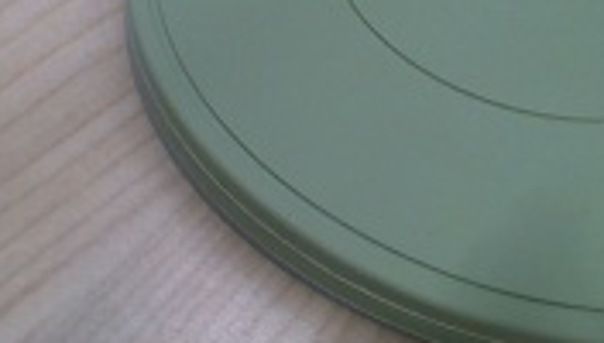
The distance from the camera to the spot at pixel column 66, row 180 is 13.0 centimeters.
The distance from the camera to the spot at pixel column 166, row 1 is 14.0 centimeters.
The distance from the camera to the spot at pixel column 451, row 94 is 13.5 centimeters.
